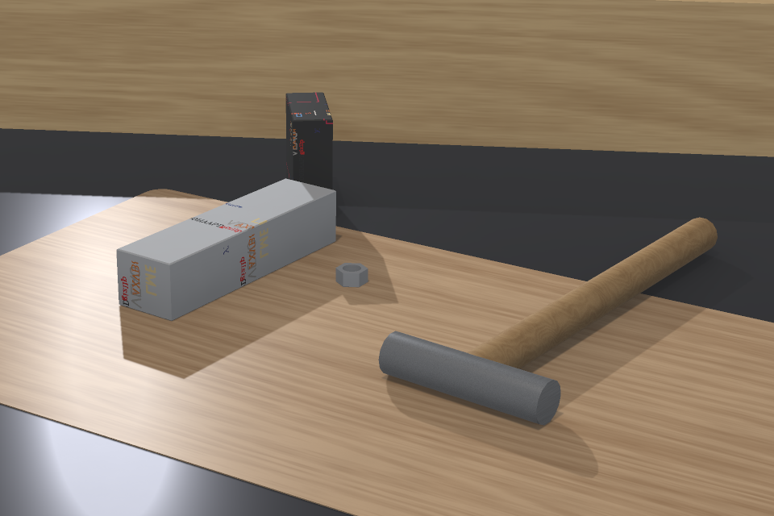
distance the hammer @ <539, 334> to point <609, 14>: 49.9 cm
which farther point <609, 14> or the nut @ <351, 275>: point <609, 14>
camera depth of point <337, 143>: 143.3 cm
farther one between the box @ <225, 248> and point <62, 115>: point <62, 115>
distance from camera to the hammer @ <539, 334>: 100.5 cm
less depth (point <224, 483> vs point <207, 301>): point <224, 483>
